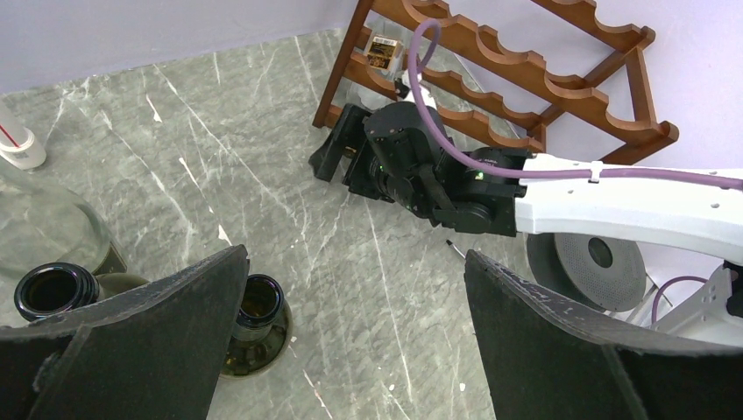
If the rack at pixel 571,94 were nudged toward the picture's centre line, which way would it travel, right or left? left
Of the two sideways gaps around the bottle at pixel 58,288, is the gap to the left border the smaller one? yes
If an object at the centre and the bottle at pixel 58,288 were listed from left to right, would the bottle at pixel 58,288 be listed after or before the centre object? before
